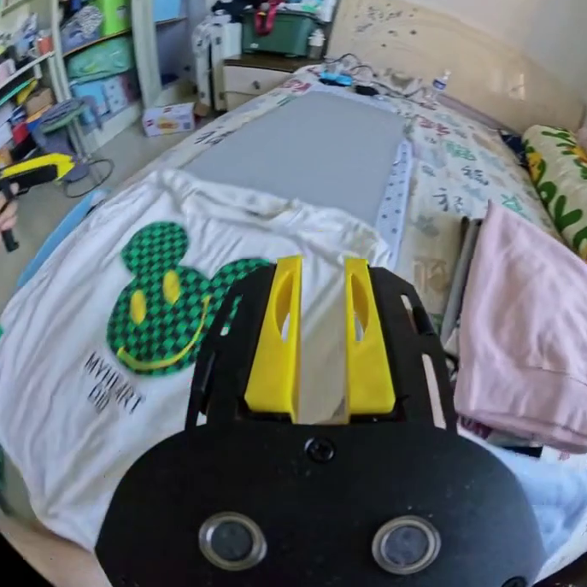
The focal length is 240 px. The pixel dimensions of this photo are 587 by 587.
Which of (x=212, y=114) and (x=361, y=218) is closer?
(x=361, y=218)

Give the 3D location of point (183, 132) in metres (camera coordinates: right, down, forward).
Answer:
(-1.071, -1.435, 1.809)

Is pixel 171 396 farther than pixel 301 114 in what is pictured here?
No

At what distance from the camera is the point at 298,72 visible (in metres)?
1.245

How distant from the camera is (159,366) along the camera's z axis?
0.359 metres

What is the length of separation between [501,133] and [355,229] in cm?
189.6

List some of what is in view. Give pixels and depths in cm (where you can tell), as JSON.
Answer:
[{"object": "folded pink cloth", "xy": [529, 336], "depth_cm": 28.9}, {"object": "T-shirt", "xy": [85, 361]}, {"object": "bed", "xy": [460, 178], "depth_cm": 71.6}]

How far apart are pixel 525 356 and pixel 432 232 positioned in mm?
377

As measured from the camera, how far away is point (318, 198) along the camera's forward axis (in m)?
0.562

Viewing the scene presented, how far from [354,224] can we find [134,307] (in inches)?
18.90

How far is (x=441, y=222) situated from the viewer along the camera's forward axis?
0.557m

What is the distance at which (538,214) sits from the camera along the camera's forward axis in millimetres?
692

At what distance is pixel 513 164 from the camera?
919 millimetres

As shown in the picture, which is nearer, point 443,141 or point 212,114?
point 443,141

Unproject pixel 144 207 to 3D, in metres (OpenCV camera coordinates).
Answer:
(-0.378, -0.202, 0.523)

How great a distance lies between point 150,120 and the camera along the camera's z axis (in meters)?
1.674

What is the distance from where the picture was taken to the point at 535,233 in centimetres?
38.6

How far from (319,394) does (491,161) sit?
4.606 feet
